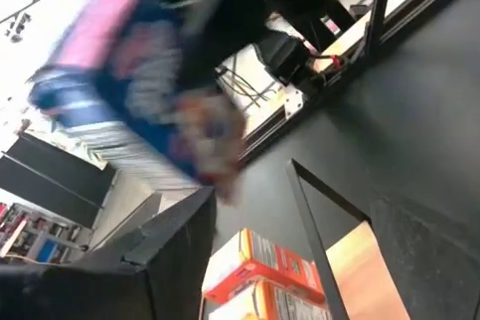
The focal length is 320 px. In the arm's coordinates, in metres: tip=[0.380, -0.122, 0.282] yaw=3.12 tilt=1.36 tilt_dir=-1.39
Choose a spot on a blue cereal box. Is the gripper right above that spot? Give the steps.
Blue cereal box: pixel (134, 92)
Where the gripper would land: below the picture
Gap right in the picture ~ -0.046 m
Gap up in the picture ~ 0.062 m
Picture right, in the arm's axes = (cos(yaw), sin(yaw)) = (cos(3.12), sin(3.12)) = (-1.000, 0.022)
Picture up, in the arm's axes = (-sin(yaw), cos(yaw)) = (-0.022, -1.000)
Move = gap right * picture right + gap up * picture up = -0.046 * (-1.000, 0.022) + 0.062 * (-0.022, -1.000) = (0.045, -0.063) m
New position = tip + move = (0.380, -0.122) + (0.045, -0.063) = (0.425, -0.185) m
Distance to move = sqrt(0.045**2 + (-0.063)**2) = 0.077 m
Lined up (within 0.02 m)? 0.077 >= 0.02, so no
